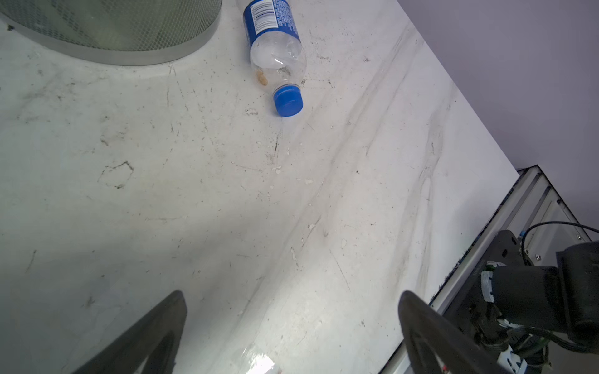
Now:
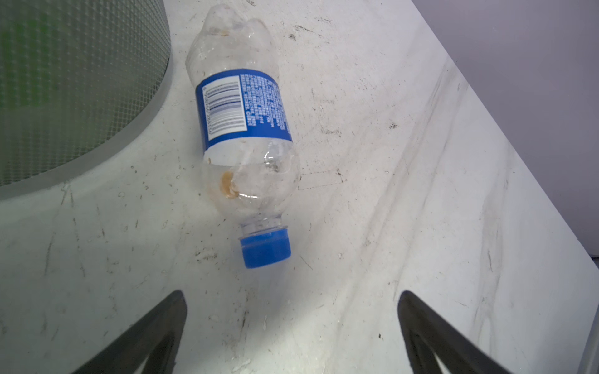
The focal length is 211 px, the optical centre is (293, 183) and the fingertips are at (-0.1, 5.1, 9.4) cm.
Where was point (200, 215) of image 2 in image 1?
[246, 91]
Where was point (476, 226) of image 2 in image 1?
[424, 127]
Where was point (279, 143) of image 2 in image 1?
[294, 40]
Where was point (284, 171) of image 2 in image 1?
[298, 58]
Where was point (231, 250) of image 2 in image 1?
[265, 112]
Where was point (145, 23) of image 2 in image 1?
out of view
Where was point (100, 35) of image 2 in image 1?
out of view
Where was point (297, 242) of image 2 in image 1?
[304, 114]
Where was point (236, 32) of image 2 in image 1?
out of view
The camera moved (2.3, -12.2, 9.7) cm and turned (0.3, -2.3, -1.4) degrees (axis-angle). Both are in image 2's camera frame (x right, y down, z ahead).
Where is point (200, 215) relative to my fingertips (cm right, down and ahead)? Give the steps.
Match in image 1: (246, 91)
Lens distortion: small, but non-square pixels can throw off triangulation
Depth by eye ≈ 15.0 cm
Right of the camera ≈ -6.6 cm
Down from the camera ≈ 2.1 cm
From the fingertips = (right, down, depth) - fingertips = (-6.6, 2.1, 15.0) - (-0.1, 5.1, 9.4) = (-6.5, -3.0, 5.6) cm
Between the fingers? no
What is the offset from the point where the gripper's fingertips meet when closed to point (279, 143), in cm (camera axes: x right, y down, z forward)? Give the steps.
Match in image 1: (294, 40)
Lens distortion: small, but non-square pixels can throw off triangulation
Depth by eye ≈ 13.4 cm
Right of the camera = (x - centre x) × depth / focal length = (279 - 293) × 13.4 / 211 = -0.9 cm
Down from the camera = (y - centre y) × depth / focal length = (143 - 183) × 13.4 / 211 = -2.5 cm
From the fingertips = (right, down, depth) - fingertips = (-0.9, -2.5, 13.4) - (-0.1, 5.1, 9.4) = (-0.8, -7.6, 4.0) cm
Between the fingers? no
